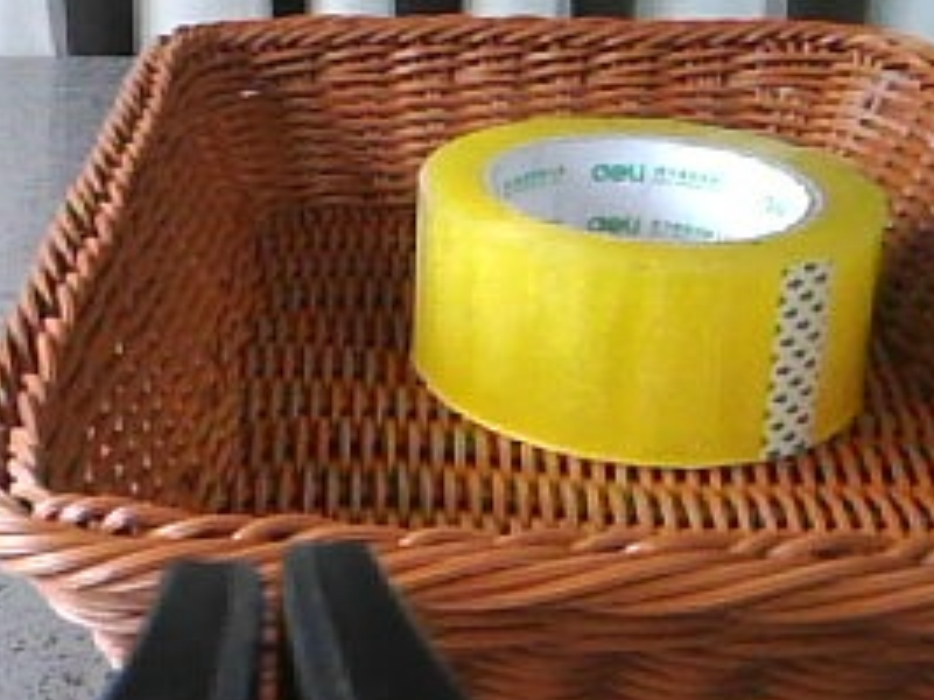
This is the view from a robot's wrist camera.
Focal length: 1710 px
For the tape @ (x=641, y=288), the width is 10.4 cm.
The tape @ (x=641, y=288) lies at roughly 37.2 cm from the camera.
